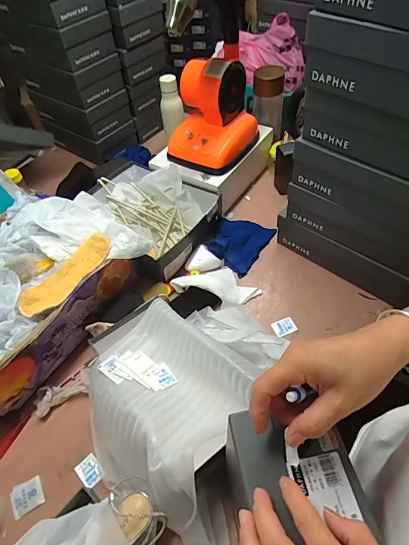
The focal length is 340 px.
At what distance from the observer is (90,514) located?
0.489 metres

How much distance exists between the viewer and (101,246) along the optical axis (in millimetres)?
685

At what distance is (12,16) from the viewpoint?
2.873 feet

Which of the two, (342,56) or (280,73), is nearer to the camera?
(342,56)

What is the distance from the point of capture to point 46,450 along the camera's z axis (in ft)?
1.994

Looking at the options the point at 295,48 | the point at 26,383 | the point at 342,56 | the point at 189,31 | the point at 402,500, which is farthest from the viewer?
the point at 189,31

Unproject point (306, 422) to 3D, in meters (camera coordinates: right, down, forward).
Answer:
(0.083, 0.122, 0.280)

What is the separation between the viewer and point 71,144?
44.72 inches

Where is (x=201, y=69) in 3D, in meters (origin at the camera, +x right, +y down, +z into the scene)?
(-0.006, -0.475, 0.801)

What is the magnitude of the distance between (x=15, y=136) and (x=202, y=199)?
53.5 cm

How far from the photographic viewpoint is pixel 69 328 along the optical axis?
667 mm

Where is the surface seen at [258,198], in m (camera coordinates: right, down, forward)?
(0.150, -0.207, 0.954)

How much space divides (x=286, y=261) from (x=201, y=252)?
0.669 feet

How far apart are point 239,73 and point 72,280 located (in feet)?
1.969

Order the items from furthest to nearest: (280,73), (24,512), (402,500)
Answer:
1. (280,73)
2. (24,512)
3. (402,500)

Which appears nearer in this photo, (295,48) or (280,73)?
(280,73)

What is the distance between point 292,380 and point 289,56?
104.7cm

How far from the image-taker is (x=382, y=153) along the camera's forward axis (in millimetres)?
518

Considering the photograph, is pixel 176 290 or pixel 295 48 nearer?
pixel 176 290

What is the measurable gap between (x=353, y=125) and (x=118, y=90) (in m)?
0.741

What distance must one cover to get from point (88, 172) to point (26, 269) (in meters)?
0.363

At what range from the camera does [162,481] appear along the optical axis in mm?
463

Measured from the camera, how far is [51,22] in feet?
2.626
